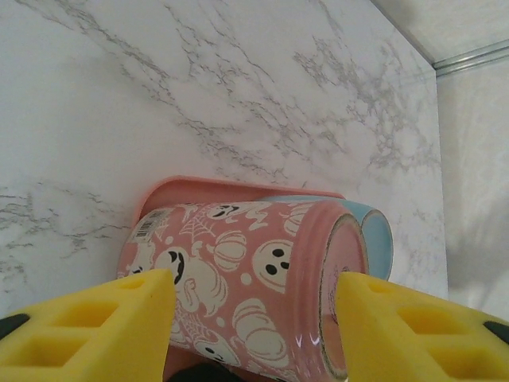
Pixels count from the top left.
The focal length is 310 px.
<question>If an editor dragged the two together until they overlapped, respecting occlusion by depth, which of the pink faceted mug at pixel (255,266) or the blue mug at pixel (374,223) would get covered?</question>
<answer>the blue mug</answer>
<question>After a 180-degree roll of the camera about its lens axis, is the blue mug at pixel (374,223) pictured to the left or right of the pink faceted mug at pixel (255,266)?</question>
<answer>left</answer>
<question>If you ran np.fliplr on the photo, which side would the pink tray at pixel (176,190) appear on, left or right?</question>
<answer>right</answer>
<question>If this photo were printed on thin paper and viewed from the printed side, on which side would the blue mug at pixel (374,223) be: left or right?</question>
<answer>right</answer>
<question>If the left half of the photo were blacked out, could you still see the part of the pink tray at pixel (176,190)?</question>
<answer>no</answer>
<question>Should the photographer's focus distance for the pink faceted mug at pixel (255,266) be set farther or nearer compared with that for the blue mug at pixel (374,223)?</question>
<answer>nearer</answer>
